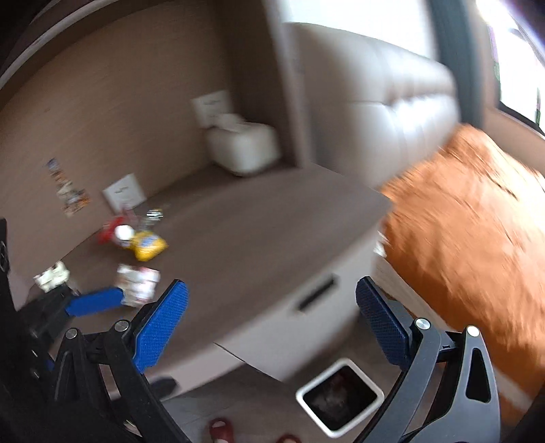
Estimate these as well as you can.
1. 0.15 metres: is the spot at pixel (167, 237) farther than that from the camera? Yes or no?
yes
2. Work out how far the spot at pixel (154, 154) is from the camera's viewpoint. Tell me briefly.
It's roughly 0.437 metres from the lens.
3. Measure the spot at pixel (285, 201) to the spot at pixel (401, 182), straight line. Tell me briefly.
Around 0.528 metres.
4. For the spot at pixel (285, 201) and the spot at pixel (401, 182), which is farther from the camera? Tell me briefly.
The spot at pixel (401, 182) is the farther one.
